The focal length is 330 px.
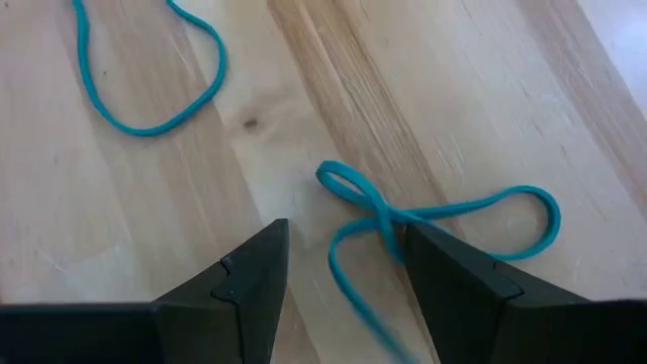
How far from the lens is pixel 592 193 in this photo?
10.4cm

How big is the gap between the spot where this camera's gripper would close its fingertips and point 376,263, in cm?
1.1

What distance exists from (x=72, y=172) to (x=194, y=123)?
4.6cm

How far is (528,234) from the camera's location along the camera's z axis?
0.10 metres

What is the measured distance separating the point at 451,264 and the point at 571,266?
55 mm

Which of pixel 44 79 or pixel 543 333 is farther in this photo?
pixel 44 79

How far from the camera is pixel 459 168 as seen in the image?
4.21 inches

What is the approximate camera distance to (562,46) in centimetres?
10.9

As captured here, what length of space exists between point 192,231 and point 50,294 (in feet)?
0.17

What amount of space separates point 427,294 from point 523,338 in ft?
0.12

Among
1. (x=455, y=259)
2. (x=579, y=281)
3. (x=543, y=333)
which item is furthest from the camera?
(x=579, y=281)

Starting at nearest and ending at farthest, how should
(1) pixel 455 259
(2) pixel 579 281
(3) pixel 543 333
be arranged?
1. (3) pixel 543 333
2. (1) pixel 455 259
3. (2) pixel 579 281

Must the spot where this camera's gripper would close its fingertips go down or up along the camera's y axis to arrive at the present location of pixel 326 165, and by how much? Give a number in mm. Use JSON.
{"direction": "up", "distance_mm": 23}

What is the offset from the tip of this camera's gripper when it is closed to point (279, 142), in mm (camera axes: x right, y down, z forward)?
(-25, -31, 1)

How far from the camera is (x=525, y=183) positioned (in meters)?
0.11

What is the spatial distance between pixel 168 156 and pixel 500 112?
0.369ft

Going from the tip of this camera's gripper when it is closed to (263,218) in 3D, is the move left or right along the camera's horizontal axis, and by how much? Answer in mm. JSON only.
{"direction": "left", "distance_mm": 30}

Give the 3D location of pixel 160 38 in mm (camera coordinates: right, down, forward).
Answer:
(-57, -50, 116)

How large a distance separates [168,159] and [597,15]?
0.502 ft

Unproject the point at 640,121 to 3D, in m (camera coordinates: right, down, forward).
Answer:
(0.103, -0.019, 0.106)

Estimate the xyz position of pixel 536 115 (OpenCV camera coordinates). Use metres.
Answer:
(0.071, -0.021, 0.108)

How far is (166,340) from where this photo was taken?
35 millimetres

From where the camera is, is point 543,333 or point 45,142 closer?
point 543,333

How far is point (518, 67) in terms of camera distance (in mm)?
109

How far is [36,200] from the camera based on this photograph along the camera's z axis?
4.41 inches

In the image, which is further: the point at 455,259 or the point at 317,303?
the point at 317,303

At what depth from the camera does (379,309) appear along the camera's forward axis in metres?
0.10
